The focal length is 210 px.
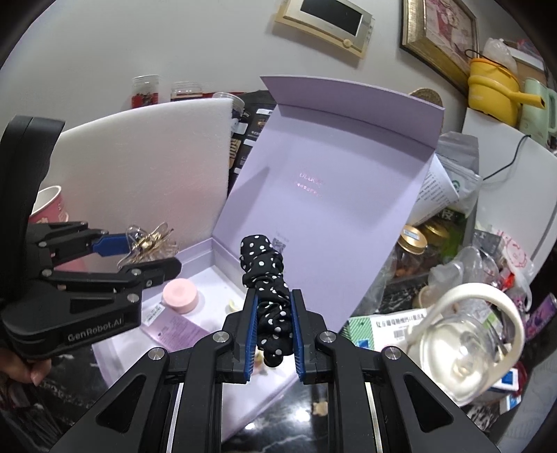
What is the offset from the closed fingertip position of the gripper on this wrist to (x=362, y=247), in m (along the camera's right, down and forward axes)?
(0.084, -0.027, 0.065)

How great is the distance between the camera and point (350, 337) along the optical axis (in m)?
0.186

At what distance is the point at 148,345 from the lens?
0.702ft

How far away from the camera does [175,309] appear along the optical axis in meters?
0.250

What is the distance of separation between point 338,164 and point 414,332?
0.179m

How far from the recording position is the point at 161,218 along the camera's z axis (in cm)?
26.1

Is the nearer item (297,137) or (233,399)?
(233,399)

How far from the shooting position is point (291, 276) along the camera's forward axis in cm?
23.4

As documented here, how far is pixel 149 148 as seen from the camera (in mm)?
202

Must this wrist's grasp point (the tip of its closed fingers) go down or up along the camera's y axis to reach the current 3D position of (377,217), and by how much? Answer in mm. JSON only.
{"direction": "up", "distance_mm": 56}

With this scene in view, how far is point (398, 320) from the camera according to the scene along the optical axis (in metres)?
0.198

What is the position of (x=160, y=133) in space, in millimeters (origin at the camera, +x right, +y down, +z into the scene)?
(-129, -117, 197)

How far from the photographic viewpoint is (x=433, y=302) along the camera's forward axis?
0.677ft

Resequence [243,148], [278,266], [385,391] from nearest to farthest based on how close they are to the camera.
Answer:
[385,391], [278,266], [243,148]

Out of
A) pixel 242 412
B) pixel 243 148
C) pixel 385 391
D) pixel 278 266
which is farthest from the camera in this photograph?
pixel 243 148

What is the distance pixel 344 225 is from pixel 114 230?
297mm

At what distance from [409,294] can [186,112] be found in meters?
0.453

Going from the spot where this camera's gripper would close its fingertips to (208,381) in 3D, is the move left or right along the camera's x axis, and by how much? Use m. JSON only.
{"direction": "left", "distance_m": 0.021}

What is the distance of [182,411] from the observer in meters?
0.038

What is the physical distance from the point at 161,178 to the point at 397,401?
0.930 ft

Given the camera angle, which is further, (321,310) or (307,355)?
(321,310)

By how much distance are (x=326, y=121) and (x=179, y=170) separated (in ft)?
0.620

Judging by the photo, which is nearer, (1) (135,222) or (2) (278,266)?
(2) (278,266)

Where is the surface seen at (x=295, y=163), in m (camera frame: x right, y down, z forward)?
(0.025, -0.088, 0.246)

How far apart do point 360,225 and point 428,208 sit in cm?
18.3

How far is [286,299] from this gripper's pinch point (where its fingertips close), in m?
0.020

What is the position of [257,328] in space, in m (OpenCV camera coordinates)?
(-0.008, 0.044, 0.097)
